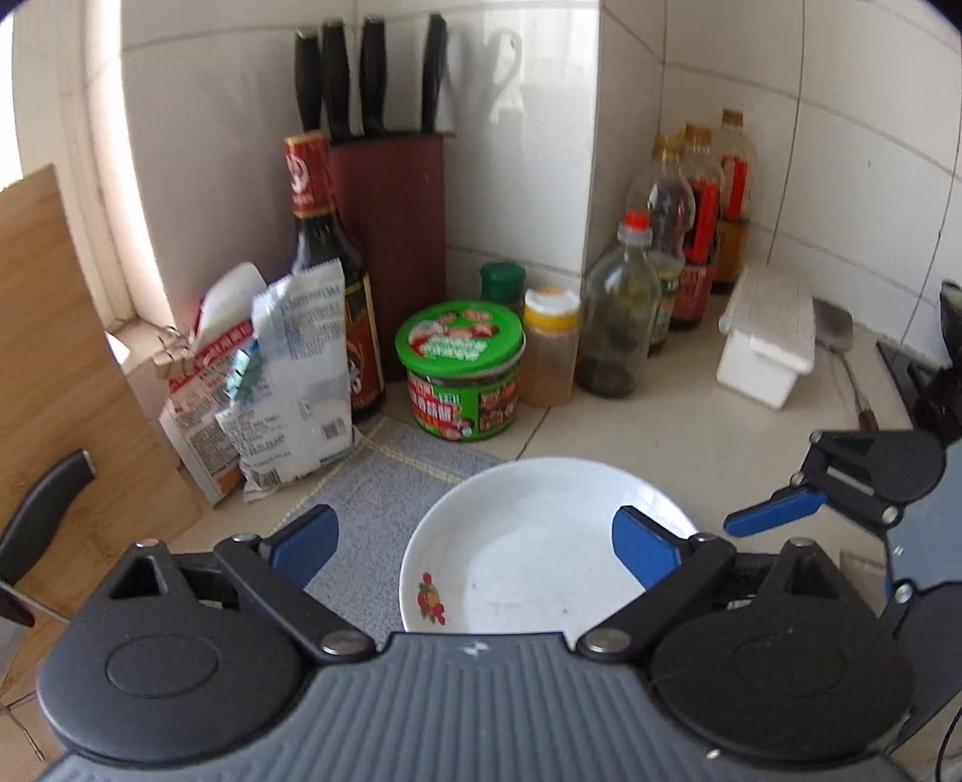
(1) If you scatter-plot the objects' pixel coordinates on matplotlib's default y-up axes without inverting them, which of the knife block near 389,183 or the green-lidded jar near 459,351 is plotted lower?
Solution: the knife block
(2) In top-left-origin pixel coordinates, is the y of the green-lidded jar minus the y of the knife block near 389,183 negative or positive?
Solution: positive
